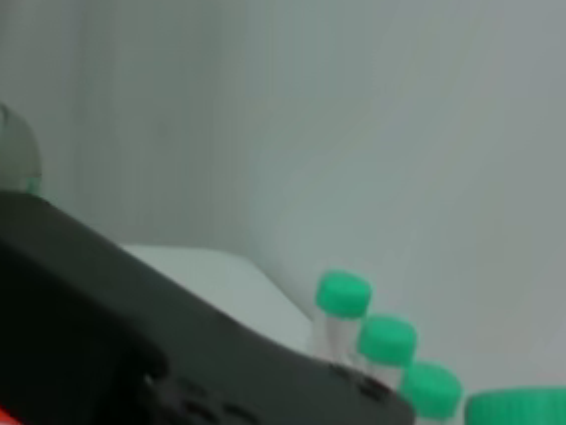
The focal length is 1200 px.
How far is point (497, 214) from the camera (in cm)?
59.4
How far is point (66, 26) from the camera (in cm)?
104.0
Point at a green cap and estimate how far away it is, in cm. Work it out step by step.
Location: (343, 294)
Edge pixels: (317, 286), (370, 304)
Apparent size = √((370 - 317)² + (304 - 286)²) = 56 px
Physical size ≈ 2.2 cm
Distance = focal length · physical size / apparent size = 1200 · 2.2 / 56 = 47.1 cm
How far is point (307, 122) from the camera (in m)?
0.733
